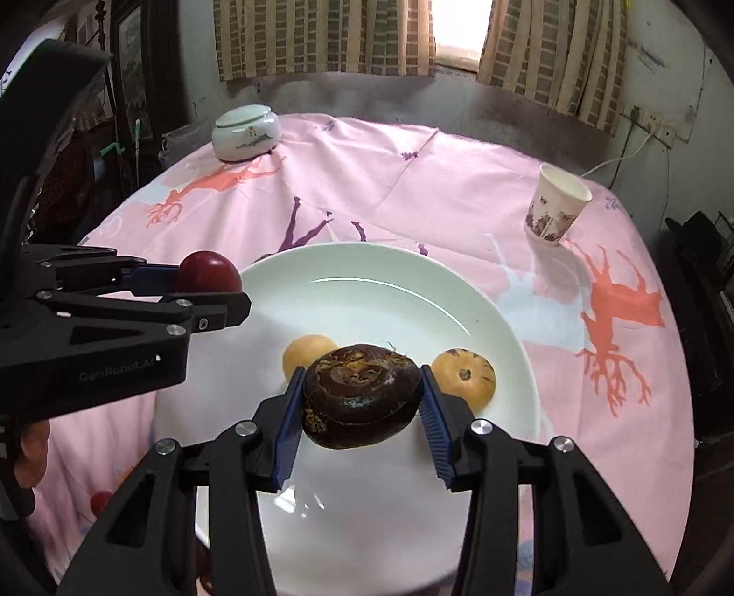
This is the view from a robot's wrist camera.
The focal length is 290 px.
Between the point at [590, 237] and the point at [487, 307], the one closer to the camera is the point at [487, 307].
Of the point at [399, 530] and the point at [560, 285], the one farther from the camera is the point at [560, 285].
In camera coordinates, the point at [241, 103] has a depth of 1.033 m.
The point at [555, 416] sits 0.170 m from the camera.
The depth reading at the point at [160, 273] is 0.130 m.
